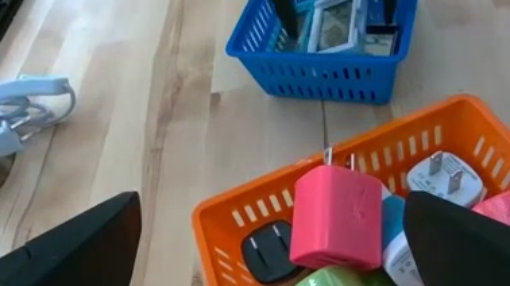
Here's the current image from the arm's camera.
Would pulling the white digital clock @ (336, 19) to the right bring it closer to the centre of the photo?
no
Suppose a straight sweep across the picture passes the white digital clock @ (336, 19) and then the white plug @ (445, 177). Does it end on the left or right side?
right
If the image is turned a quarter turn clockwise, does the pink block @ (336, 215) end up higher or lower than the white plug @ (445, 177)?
higher
